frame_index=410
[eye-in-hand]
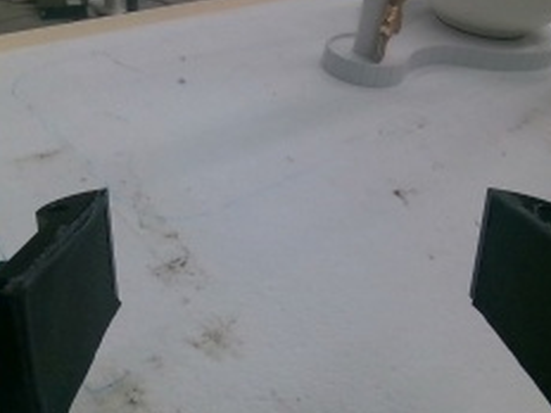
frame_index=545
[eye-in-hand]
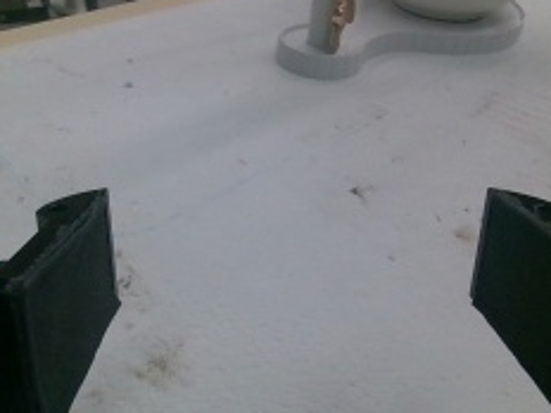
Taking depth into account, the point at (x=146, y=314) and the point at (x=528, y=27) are 44 centimetres apart.
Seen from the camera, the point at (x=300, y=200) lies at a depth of 24 centimetres.
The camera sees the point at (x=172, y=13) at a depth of 40 centimetres.
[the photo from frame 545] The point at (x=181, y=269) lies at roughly 20 centimetres from the camera.
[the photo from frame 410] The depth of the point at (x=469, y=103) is 35 centimetres.
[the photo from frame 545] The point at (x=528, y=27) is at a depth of 47 centimetres.
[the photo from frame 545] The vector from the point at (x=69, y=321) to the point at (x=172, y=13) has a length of 37 centimetres.
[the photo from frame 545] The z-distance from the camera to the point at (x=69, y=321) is 8 centimetres.
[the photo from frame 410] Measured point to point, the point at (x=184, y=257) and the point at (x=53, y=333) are 13 centimetres apart.
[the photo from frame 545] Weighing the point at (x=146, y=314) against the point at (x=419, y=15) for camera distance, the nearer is the point at (x=146, y=314).
